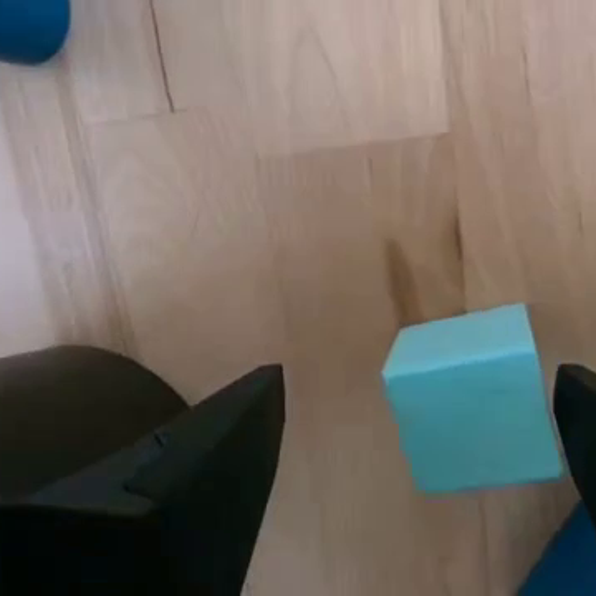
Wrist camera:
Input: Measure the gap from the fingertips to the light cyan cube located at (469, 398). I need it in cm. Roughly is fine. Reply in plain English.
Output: Roughly 1 centimetre.
